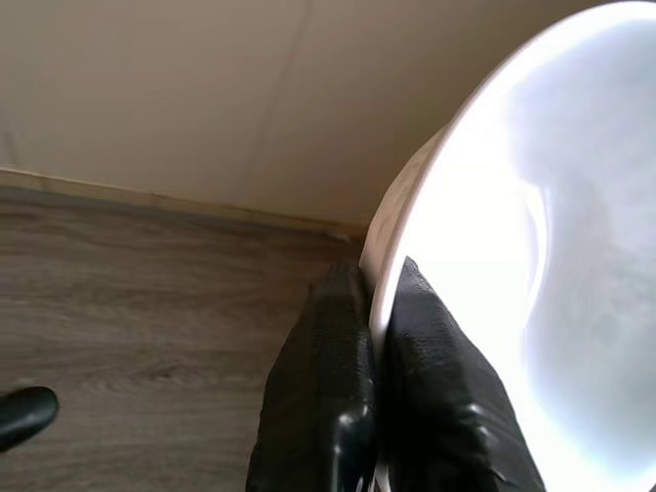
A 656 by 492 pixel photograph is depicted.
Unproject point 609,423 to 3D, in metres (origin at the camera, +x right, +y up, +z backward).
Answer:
(0.095, -0.062, -0.140)

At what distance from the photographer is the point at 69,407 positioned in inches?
24.52

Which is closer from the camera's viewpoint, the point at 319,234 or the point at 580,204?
the point at 580,204

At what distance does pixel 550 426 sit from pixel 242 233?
81.0 cm

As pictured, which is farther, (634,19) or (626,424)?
(626,424)

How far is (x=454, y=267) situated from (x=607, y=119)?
5.7cm

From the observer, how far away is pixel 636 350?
14.2 centimetres

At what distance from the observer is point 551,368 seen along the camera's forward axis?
144 millimetres

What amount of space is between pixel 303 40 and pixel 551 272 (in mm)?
569

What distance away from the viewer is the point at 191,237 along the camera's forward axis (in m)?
0.86

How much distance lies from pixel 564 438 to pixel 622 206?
0.08m

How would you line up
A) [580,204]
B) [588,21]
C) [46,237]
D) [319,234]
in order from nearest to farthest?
[588,21] → [580,204] → [46,237] → [319,234]

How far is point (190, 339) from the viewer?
0.80 metres

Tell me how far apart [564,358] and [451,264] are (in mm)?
59

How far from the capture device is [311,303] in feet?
0.23

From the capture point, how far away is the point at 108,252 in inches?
31.88

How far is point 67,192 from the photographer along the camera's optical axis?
0.82m

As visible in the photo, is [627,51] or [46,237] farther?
[46,237]

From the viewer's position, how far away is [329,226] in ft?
3.36

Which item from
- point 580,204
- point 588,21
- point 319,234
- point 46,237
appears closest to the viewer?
point 588,21

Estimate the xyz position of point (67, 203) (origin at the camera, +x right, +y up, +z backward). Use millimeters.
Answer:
(-512, 73, -819)

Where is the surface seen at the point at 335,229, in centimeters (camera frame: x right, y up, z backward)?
(2.0, 2.8, -102.7)

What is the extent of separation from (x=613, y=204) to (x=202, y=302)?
790 millimetres
